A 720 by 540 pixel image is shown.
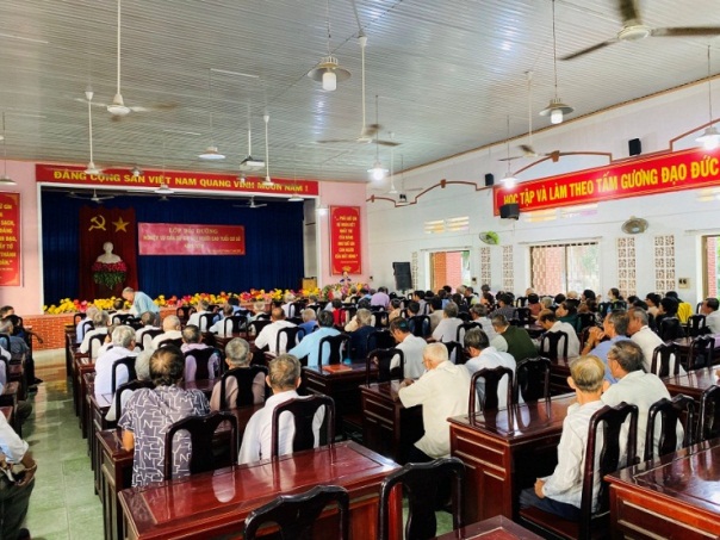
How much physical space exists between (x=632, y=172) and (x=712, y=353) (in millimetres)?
5042

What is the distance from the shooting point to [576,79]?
7641 mm

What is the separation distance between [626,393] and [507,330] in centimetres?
210

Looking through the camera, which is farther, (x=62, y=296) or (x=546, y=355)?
(x=62, y=296)

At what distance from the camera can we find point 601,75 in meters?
7.54

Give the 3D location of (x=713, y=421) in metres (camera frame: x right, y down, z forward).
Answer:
(1.83, 0.78, 2.72)

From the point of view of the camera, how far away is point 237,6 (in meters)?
5.16

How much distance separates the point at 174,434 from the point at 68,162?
37.7 ft

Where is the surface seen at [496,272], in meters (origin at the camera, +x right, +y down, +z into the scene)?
(3.04, 0.05, 11.70)

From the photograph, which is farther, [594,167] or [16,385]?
[594,167]

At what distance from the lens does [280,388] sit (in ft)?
8.89

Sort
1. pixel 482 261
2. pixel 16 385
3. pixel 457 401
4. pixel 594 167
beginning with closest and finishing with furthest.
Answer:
1. pixel 457 401
2. pixel 16 385
3. pixel 594 167
4. pixel 482 261

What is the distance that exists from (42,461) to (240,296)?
400 inches

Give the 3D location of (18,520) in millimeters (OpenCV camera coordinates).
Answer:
(-1929, 1414, 2973)

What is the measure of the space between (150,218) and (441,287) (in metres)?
8.37

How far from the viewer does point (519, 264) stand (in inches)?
438

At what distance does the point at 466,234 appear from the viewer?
1251cm

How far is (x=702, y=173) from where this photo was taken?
26.1 feet

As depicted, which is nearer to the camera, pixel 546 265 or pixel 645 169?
pixel 645 169

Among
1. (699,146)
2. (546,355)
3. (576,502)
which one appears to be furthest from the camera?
(699,146)

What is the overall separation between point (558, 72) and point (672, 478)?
6.52 m

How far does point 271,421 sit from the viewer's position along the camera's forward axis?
8.46 ft

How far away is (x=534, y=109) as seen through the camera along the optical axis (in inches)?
356
